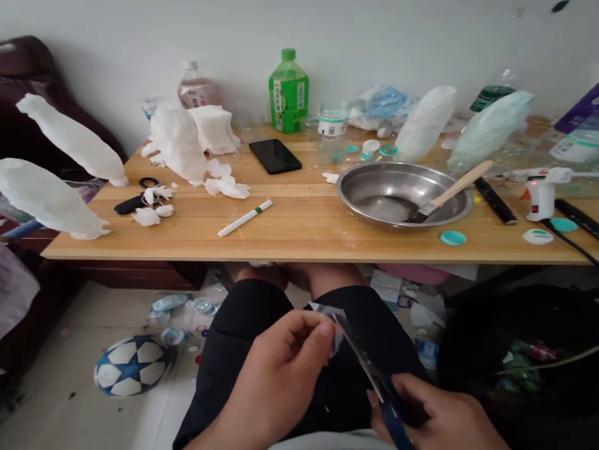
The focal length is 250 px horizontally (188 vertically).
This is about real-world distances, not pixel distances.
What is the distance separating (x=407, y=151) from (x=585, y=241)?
32.7 cm

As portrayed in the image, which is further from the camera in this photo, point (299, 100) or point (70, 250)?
point (299, 100)

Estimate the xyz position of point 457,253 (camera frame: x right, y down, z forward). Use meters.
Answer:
(0.234, 0.056, 0.400)

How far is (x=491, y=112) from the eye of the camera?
426mm

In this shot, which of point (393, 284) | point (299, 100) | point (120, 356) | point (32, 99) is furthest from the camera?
point (393, 284)

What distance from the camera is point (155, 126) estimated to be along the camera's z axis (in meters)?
0.360

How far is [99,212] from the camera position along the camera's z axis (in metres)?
0.435

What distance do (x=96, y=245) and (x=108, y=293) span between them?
2.873 feet

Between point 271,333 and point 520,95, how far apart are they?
21.45 inches

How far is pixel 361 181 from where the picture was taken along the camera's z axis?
464 mm

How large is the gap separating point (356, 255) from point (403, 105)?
1.468 ft

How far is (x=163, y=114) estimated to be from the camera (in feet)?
1.138

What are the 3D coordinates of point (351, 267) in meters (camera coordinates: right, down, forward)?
(0.122, 0.136, 0.616)

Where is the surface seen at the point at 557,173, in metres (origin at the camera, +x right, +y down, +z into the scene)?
(0.371, -0.099, 0.405)

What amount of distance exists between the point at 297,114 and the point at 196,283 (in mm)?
848

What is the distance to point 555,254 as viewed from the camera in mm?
404

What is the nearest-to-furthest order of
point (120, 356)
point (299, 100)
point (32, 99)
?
point (32, 99) → point (299, 100) → point (120, 356)

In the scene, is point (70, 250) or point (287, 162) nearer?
point (70, 250)

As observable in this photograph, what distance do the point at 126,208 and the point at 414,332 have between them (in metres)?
1.054

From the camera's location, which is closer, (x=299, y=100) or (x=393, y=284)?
(x=299, y=100)

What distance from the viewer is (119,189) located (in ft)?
1.602

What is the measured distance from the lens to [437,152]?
62.0 centimetres

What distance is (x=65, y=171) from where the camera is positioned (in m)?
0.825
